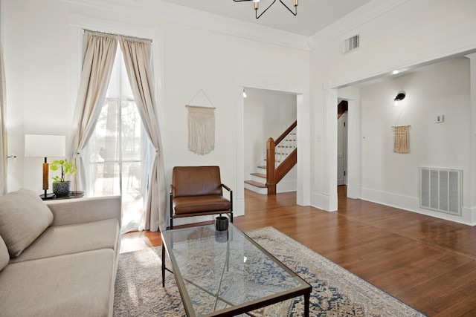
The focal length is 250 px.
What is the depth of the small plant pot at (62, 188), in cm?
275.8
